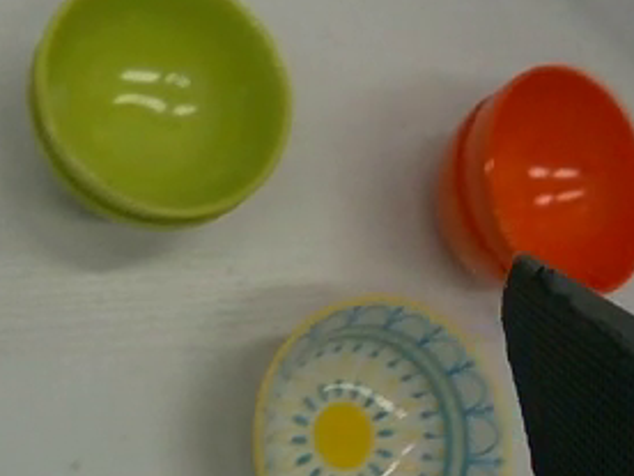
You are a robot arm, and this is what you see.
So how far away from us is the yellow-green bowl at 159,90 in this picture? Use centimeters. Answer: 41.7 cm
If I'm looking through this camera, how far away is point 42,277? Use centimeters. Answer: 39.5 cm
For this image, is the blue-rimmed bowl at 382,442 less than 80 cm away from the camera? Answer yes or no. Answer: Yes
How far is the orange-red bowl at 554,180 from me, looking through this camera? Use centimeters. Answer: 47.7 cm
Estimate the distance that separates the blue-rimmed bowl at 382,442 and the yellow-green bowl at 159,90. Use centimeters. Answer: 19.9 cm
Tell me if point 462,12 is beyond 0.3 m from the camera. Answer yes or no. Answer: Yes
